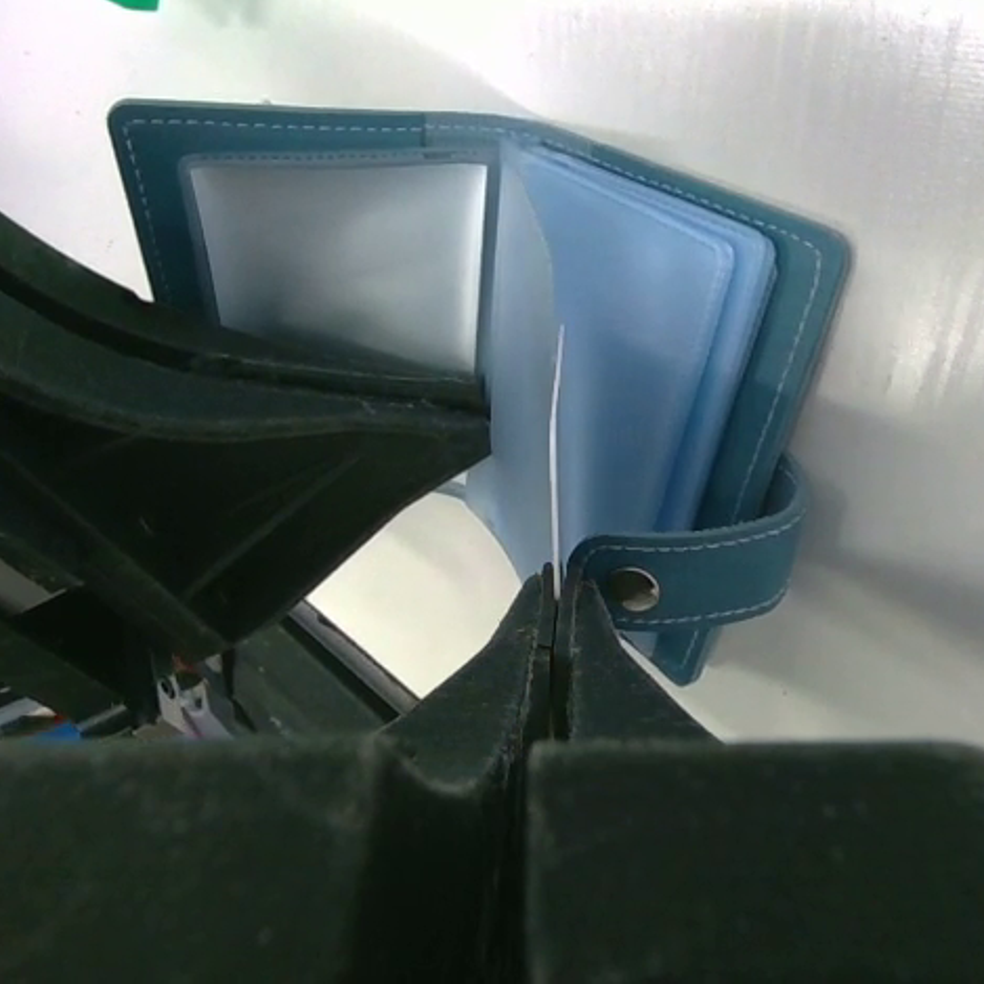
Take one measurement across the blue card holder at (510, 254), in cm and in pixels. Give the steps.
Actual size ≈ 12.9 cm
Edges: (251, 107), (806, 492)
Size in pixels = √((806 − 251)² + (492 − 107)²) = 675 px
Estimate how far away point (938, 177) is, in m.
0.125
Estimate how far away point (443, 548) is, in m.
0.259
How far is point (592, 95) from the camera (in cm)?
16.4
